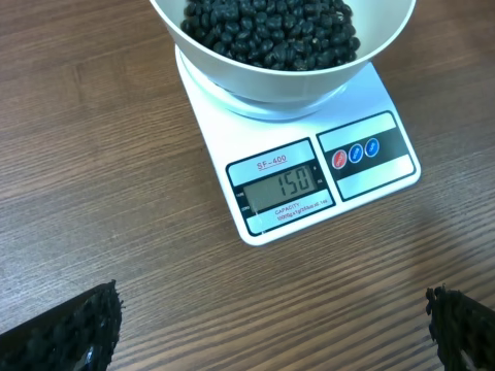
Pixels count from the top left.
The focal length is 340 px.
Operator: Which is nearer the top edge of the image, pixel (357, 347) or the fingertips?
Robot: The fingertips
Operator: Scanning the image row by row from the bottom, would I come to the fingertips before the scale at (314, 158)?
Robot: Yes
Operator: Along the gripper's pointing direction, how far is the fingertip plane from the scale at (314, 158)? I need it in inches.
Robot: About 6.5 in
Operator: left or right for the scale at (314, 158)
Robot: Right
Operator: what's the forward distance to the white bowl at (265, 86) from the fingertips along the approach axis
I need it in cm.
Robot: About 12.1 cm
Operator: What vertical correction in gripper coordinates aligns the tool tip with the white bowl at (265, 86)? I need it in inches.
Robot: Up: 1.6 in
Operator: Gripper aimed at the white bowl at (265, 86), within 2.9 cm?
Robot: No
